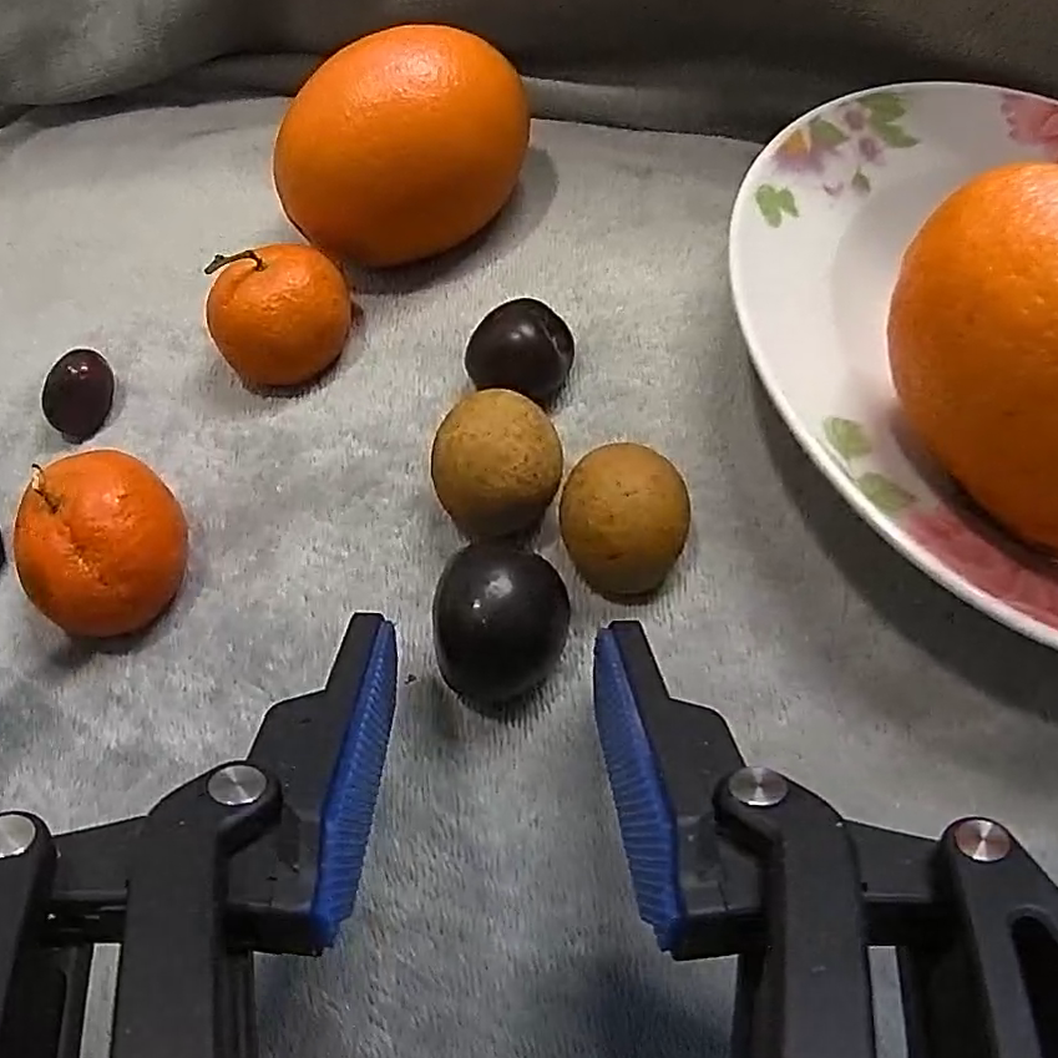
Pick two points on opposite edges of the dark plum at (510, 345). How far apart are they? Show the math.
Real size ≈ 2.3 cm
Edge pixels: (472, 335), (572, 361)
Size in pixels = √((572 − 472)² + (361 − 335)²) = 103 px
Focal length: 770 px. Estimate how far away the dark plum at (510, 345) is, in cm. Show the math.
Distance from the camera = focal length × real size / size in pixels = 770 × 2.3 / 103 = 17.2 cm
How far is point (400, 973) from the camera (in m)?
0.104
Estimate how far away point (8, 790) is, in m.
0.131
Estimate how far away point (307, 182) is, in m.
0.183
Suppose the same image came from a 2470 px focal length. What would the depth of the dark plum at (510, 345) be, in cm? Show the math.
Distance from the camera = focal length × real size / size in pixels = 2470 × 2.3 / 103 = 55.2 cm
